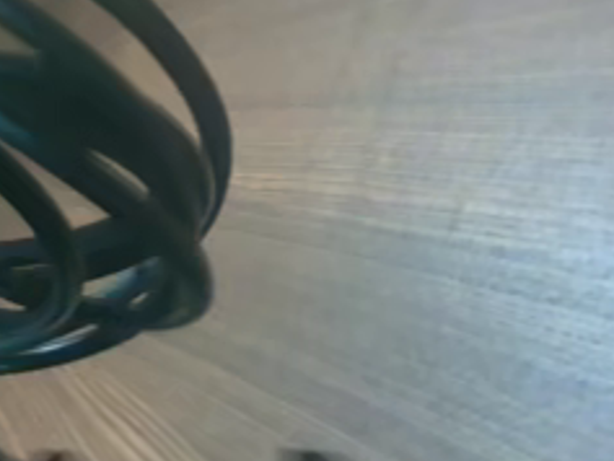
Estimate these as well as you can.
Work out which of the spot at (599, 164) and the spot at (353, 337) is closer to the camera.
The spot at (599, 164), it seems.
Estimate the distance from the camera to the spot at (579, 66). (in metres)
The depth is 0.289 m.
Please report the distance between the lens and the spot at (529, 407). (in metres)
That's 0.261 m.
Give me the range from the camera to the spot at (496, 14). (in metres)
Somewhere near 0.329 m.
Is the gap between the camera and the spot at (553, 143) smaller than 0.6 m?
yes
